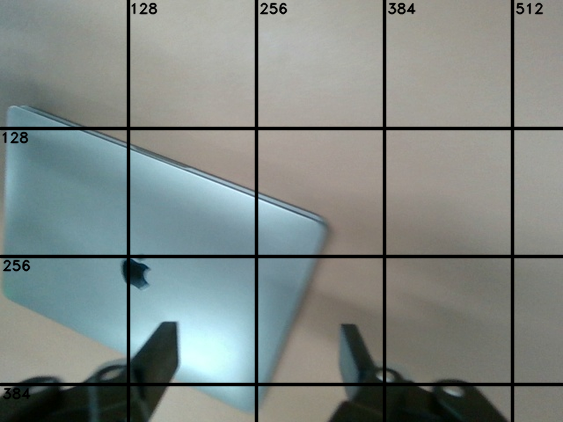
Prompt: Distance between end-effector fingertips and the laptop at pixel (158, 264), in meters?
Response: 0.185

